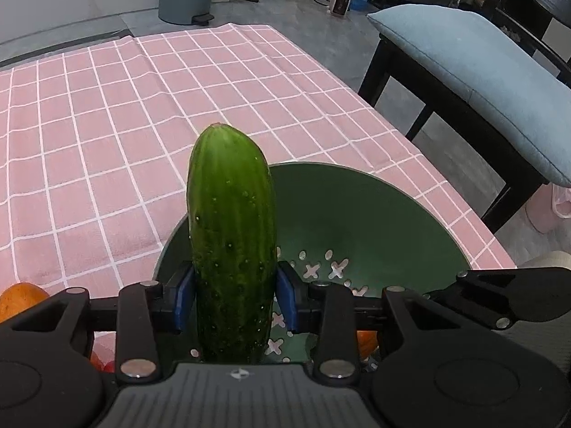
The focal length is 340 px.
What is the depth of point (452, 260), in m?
0.19
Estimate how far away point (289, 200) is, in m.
0.22
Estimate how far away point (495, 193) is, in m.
0.99
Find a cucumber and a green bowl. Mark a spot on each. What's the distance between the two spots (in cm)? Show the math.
Cucumber: pixel (231, 194), depth ≈ 11.3 cm
Green bowl: pixel (349, 229), depth ≈ 23.4 cm
Gap across the image ≈ 8.6 cm
Depth gap = 23.4 - 11.3 = 12.1 cm
Distance = √(gap across the image² + depth gap²) = √(8.6² + 12.1²) = 14.8 cm
